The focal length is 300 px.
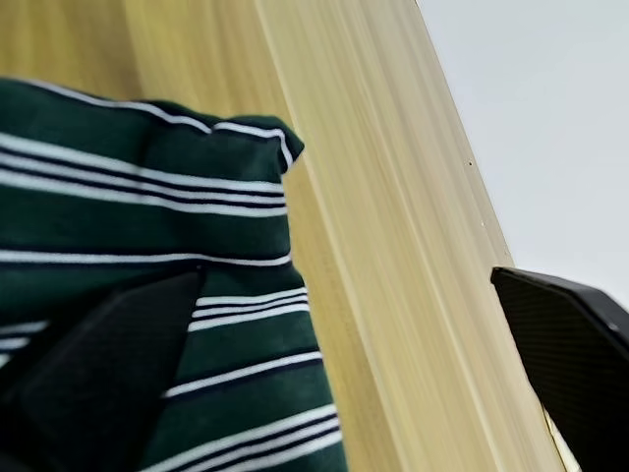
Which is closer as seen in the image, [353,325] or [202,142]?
[202,142]

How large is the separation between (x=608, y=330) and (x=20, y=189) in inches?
5.32

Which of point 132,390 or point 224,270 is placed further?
point 224,270

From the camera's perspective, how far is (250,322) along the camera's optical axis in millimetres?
110

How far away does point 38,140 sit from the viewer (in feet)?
0.261

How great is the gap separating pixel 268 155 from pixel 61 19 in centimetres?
8.5

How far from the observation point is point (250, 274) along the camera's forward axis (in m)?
0.116

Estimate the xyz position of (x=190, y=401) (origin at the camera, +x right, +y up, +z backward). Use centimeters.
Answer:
(-3.8, -4.5, -8.9)

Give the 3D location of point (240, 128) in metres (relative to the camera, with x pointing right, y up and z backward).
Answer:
(-0.031, 0.049, -0.119)

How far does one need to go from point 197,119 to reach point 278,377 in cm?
9.9

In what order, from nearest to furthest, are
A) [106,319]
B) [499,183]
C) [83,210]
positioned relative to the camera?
[106,319] < [83,210] < [499,183]

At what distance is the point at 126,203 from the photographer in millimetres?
92

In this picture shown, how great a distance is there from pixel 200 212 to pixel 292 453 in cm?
8.9

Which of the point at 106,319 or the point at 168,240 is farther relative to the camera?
the point at 168,240

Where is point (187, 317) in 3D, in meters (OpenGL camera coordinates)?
(-0.042, -0.021, -0.095)

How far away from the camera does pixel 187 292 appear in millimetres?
91

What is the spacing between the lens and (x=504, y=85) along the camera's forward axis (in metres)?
0.479

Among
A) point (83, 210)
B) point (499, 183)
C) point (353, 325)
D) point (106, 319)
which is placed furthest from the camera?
point (499, 183)

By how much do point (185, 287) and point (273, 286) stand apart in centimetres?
3.8

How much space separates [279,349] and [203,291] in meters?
0.036

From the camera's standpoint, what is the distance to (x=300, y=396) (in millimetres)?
112

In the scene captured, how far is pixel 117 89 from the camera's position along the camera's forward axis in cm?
11.0

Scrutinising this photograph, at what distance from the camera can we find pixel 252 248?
0.116 m
